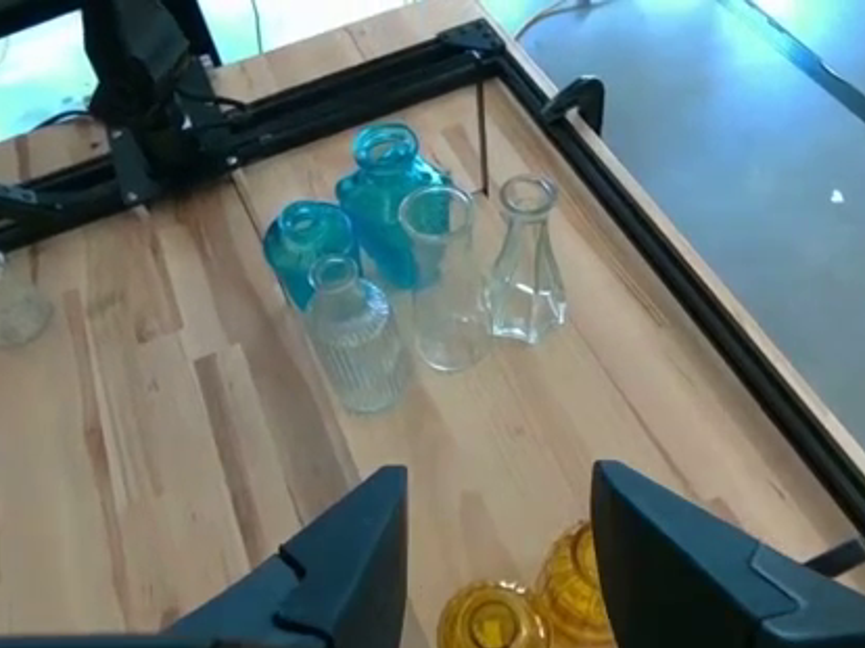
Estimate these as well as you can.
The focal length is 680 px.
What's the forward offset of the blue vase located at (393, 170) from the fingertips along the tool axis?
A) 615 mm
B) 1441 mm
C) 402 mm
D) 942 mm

C) 402 mm

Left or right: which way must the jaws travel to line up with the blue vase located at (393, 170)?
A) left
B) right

A) left

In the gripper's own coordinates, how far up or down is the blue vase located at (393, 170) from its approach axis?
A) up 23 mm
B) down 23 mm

A) up 23 mm

